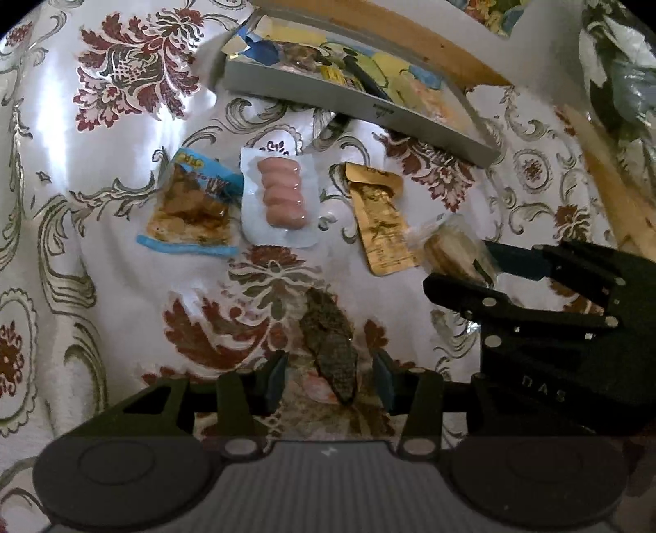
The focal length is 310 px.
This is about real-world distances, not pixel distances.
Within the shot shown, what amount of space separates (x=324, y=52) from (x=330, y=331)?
420 mm

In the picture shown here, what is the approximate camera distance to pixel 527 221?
338 millimetres

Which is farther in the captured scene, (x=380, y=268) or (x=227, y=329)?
(x=380, y=268)

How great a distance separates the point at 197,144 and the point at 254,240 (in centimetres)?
11.9

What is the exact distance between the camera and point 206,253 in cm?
19.4

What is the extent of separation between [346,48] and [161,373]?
20.20 inches

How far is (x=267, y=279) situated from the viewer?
0.672 feet

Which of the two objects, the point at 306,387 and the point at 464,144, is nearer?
the point at 306,387

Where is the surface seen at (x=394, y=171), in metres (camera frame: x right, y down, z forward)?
(0.066, -0.117, 0.296)

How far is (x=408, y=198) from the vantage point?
292mm

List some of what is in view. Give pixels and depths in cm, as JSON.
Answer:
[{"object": "dark ridged strip", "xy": [332, 349], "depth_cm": 15.5}]

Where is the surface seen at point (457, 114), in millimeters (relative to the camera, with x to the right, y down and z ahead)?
(206, -276, 407)

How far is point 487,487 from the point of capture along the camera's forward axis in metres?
0.042

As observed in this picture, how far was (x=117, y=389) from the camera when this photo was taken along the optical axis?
0.111 m

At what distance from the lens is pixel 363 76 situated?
12.54 inches

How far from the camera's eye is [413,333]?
220 mm

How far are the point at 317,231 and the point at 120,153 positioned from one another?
0.173 metres

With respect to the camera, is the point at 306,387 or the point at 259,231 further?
the point at 259,231
